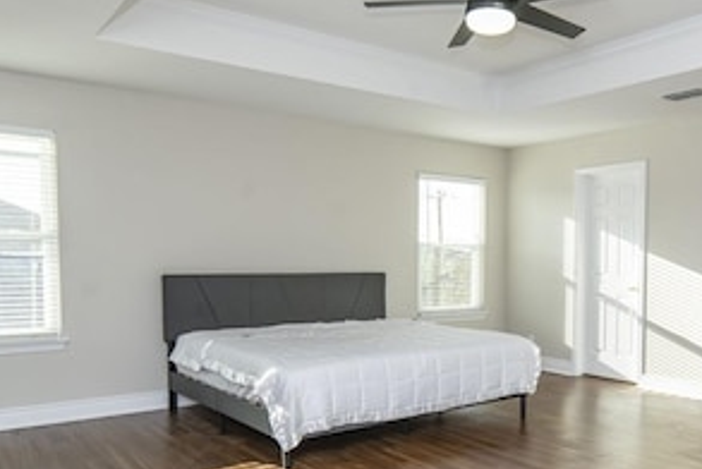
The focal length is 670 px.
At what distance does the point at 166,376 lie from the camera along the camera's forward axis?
19.4 ft

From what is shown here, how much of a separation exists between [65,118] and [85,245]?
0.94 m

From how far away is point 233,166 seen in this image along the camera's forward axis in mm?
6260

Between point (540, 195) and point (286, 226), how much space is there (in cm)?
283

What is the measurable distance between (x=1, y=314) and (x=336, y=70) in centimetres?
297

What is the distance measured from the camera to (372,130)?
22.8 feet

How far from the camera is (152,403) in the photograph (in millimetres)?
5850

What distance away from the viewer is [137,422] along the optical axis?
17.8ft

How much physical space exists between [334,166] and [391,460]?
332 cm

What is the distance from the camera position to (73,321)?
18.5 feet

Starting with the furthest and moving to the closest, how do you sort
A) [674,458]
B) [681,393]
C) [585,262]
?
[585,262] → [681,393] → [674,458]

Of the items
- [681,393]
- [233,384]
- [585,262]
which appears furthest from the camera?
[585,262]

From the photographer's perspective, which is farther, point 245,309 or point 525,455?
point 245,309

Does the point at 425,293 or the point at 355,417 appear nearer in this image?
the point at 355,417

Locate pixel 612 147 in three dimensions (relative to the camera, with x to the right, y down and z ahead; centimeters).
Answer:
(264, -89, 652)

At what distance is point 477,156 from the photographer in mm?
7650

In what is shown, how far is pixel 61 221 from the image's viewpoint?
18.4ft

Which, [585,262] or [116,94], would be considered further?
[585,262]

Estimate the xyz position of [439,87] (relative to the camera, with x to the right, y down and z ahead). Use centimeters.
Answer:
(77, -121, 570)

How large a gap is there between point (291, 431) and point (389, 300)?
123 inches

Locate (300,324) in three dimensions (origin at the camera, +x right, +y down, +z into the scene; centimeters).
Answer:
(-40, 82, 625)

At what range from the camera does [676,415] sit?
16.2ft

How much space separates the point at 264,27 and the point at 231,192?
1.71 m
